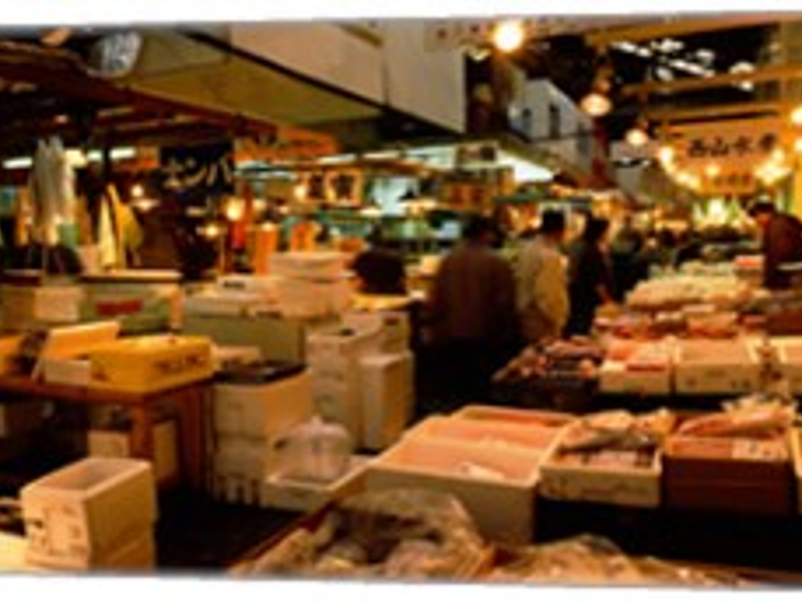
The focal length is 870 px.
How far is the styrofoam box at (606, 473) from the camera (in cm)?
257.8
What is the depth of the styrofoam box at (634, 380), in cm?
373.6
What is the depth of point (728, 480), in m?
2.471
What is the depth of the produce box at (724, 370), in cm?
370.7
